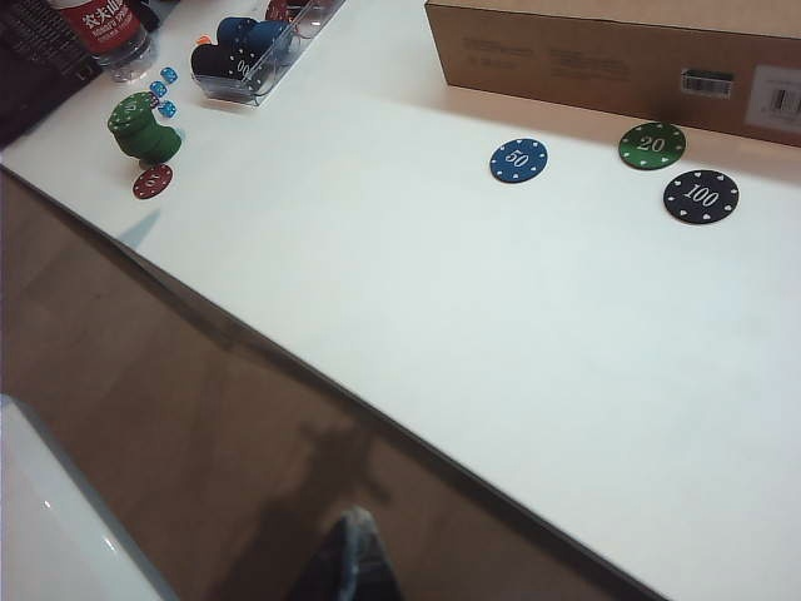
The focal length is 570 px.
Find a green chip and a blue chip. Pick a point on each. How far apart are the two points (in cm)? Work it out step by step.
Green chip: pixel (652, 145), depth ≈ 35.6 cm
Blue chip: pixel (518, 160), depth ≈ 38.4 cm
Difference in the image plane ≈ 7.8 cm
Depth difference = 38.4 − 35.6 = 2.8 cm
Total distance = √(difference in the image plane² + depth difference²) = √(7.8² + 2.8²) = 8.3 cm
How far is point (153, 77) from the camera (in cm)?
62.3
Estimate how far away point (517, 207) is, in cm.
36.7
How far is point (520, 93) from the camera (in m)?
0.416
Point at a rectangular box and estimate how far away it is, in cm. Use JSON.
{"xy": [627, 56], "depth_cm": 34.4}
